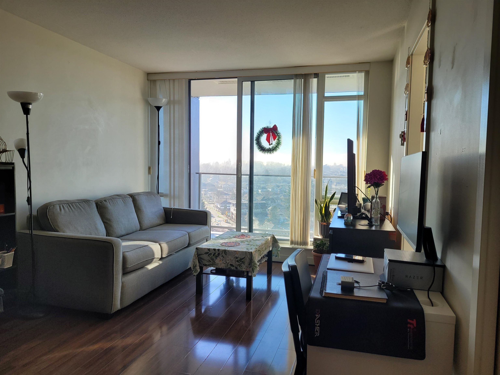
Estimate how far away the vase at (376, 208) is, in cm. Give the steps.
Edges: (376, 194), (375, 225)
Physical size: about 26.3 cm
Size in the image = sqrt((376 - 375)^2 + (225 - 194)^2) = 31 px
Focal length: about 380 px
Distance from the camera = focal length * physical size / size in the image = 380 * 26.3 / 31 = 322.4 cm
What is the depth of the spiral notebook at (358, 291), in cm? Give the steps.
Edges: (321, 284), (384, 290)
Physical size: about 26.8 cm
Size in the image = sqrt((384 - 321)^2 + (290 - 284)^2) = 63 px
Distance from the camera = focal length * physical size / size in the image = 380 * 26.8 / 63 = 161.7 cm
